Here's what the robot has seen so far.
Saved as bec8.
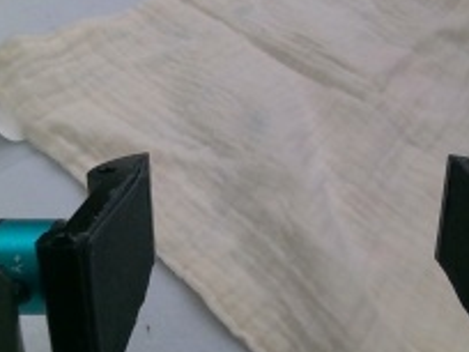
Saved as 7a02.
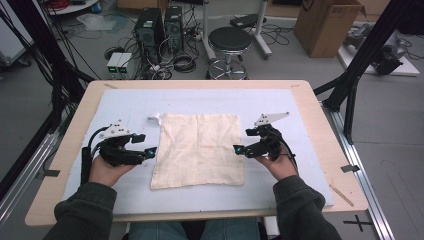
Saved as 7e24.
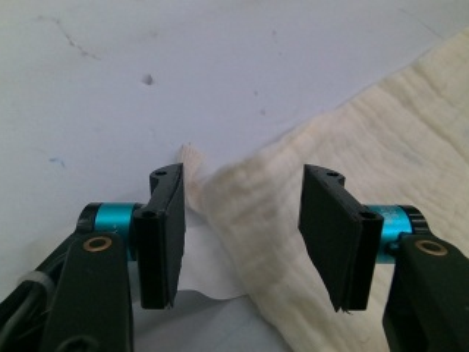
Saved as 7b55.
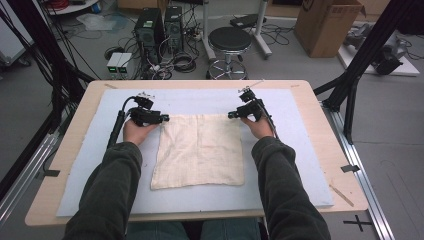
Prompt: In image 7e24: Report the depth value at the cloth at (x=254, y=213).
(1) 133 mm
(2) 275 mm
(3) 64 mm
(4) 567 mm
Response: (1) 133 mm

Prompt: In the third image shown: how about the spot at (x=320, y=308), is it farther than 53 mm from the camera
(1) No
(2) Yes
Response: (2) Yes

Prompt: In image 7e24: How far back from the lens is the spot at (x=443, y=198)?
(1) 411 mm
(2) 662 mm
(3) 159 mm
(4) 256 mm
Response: (3) 159 mm

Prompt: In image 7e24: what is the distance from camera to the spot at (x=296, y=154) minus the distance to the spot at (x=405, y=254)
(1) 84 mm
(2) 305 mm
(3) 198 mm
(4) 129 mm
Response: (1) 84 mm

